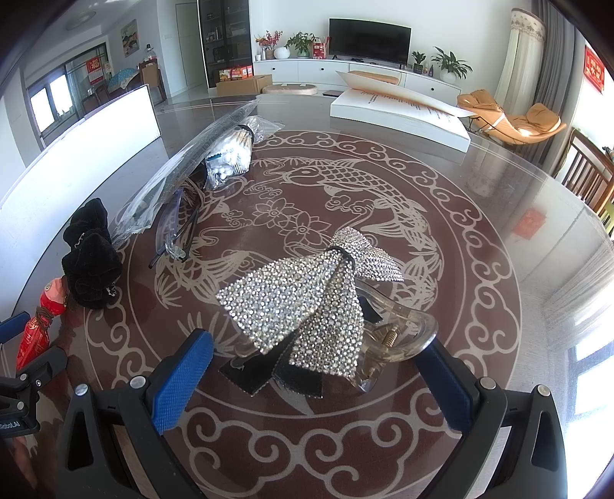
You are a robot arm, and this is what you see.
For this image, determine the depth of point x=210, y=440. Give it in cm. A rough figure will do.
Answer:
8cm
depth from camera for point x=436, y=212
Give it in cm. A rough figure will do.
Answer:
17cm
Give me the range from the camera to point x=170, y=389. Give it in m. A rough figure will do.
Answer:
0.06m
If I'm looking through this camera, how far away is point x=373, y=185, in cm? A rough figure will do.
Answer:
19cm
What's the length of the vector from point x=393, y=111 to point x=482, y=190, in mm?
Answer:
164mm
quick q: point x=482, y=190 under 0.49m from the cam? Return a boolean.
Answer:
true
